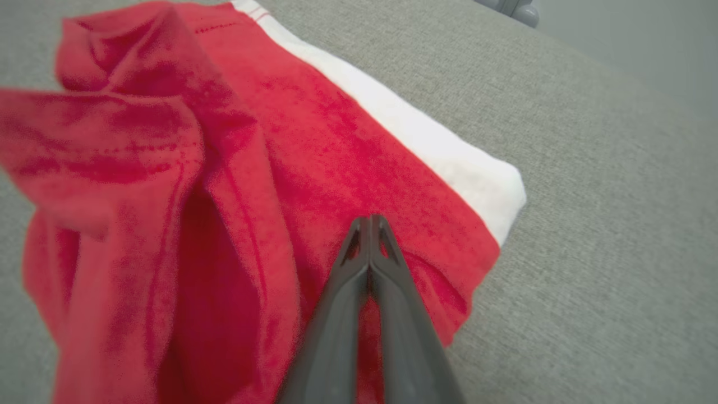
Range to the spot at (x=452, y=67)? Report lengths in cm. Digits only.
17.0
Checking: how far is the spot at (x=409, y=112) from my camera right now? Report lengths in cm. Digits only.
14.5
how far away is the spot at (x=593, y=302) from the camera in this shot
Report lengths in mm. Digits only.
116
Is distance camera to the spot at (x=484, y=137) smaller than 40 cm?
Yes.
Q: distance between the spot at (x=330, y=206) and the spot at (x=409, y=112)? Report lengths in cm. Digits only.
6.8
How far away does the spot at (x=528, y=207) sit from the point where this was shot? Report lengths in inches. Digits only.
5.2
